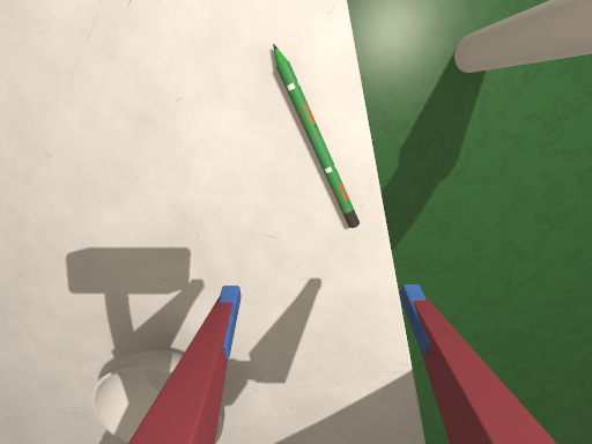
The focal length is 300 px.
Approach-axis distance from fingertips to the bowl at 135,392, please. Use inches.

2 in

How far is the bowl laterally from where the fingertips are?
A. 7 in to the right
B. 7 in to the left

B

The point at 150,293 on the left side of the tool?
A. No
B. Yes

B

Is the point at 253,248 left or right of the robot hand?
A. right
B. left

B

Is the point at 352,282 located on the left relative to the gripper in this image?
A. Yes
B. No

B

